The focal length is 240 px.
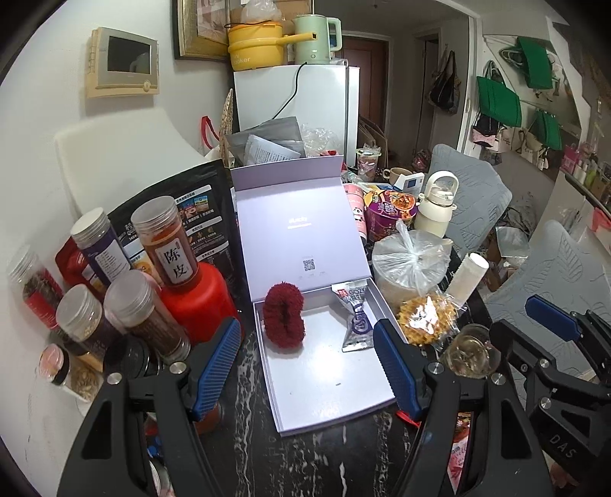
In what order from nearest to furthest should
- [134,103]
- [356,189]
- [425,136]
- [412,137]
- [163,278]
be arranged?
[163,278], [134,103], [356,189], [425,136], [412,137]

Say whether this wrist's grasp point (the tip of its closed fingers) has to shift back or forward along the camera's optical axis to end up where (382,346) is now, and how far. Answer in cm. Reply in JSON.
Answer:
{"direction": "back", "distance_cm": 3.1}

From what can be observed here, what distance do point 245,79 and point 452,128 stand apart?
181.1 centimetres

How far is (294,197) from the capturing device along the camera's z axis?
1.477 feet

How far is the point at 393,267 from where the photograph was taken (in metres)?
0.391

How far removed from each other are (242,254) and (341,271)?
0.188 m

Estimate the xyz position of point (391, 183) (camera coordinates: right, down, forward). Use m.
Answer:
(0.315, -0.270, 0.774)

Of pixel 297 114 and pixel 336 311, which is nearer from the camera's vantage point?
pixel 336 311

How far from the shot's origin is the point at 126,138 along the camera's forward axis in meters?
0.315

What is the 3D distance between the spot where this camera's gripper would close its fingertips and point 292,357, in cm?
27.3

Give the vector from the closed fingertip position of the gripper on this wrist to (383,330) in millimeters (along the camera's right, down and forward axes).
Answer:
(37, -1, -29)

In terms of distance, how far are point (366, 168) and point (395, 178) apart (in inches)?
4.22

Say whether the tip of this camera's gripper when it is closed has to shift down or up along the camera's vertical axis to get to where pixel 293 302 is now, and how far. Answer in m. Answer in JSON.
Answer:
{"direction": "down", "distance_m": 0.032}

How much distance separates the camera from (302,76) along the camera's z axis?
0.713 m

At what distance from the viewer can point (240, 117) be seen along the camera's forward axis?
826 mm

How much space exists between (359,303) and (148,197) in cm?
37.4

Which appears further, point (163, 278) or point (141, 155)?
point (141, 155)

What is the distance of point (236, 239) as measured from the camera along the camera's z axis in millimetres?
409

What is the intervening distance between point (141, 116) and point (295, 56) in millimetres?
711

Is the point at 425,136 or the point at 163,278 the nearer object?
the point at 163,278

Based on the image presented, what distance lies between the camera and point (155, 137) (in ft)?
1.310

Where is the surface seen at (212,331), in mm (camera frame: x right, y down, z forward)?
(-133, 106, 310)

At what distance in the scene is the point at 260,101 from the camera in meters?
0.778

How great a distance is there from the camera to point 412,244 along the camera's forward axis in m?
0.416

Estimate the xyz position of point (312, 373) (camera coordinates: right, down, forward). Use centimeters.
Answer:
(1.3, 18.5, 34.7)

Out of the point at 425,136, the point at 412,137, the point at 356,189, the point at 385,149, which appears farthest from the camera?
the point at 412,137

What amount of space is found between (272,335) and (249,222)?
20.8 centimetres
